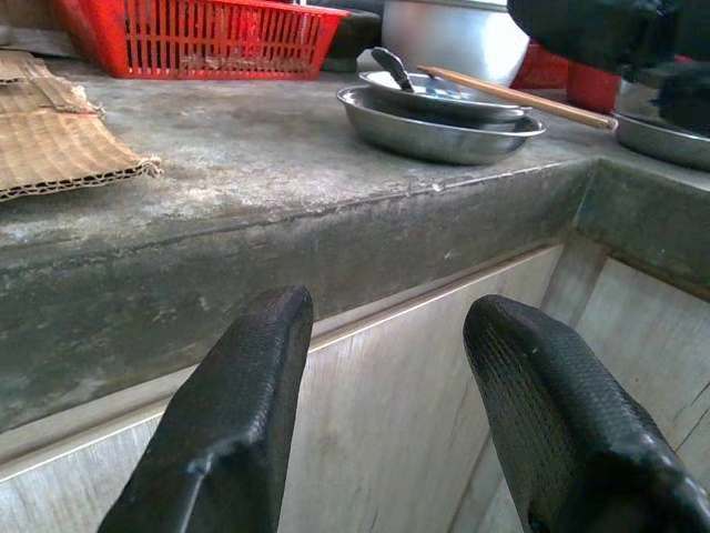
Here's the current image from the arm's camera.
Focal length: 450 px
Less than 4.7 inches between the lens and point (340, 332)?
no
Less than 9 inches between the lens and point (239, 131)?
no
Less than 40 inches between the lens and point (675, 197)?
yes
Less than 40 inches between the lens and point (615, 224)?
yes
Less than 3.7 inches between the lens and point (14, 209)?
no
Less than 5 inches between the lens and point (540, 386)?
yes
